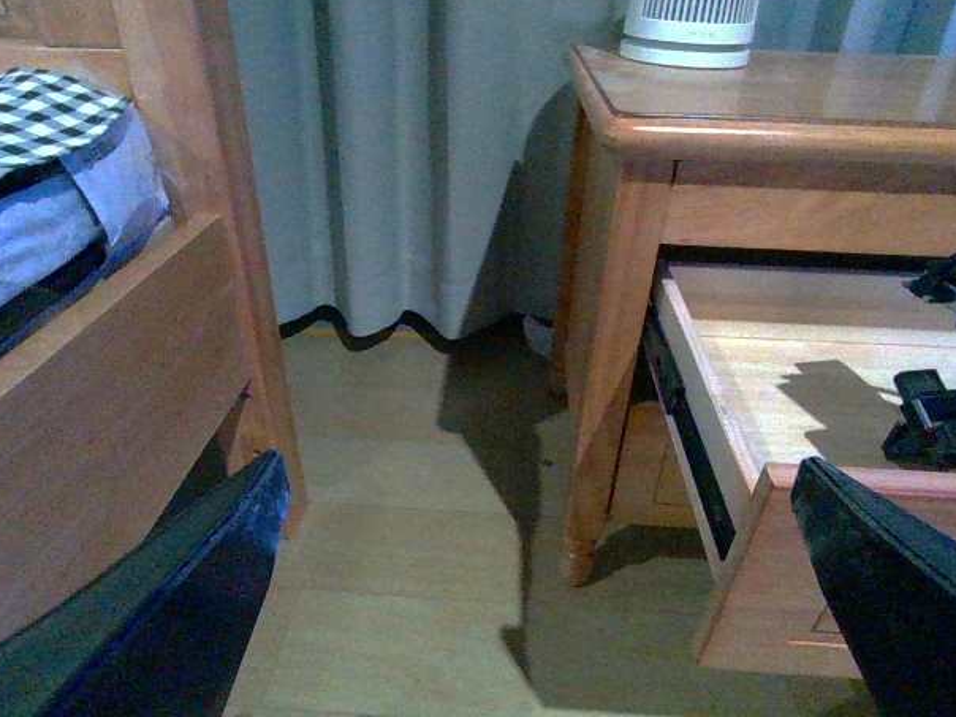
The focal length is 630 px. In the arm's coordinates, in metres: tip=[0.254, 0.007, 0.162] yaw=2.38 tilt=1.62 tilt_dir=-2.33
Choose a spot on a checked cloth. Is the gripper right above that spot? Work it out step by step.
Checked cloth: pixel (38, 116)
Spot straight below the gripper: below the image
Gap right in the image ≈ -0.260 m
Gap up in the image ≈ 0.298 m
Image right, in the arm's axes = (cos(yaw), sin(yaw)) = (cos(2.38), sin(2.38)) = (-0.724, 0.690)
Image up, in the arm's axes = (-sin(yaw), cos(yaw)) = (-0.690, -0.724)
Move = gap right × image right + gap up × image up = -0.260 × (-0.724, 0.690) + 0.298 × (-0.690, -0.724) = (-0.017, -0.395) m
New position = tip + move = (0.254, 0.007) + (-0.017, -0.395) = (0.237, -0.388) m
Distance to move = √((-0.017)² + (-0.395)²) = 0.395 m
Lined up (within 0.02 m)? 0.395 ≥ 0.02, so no
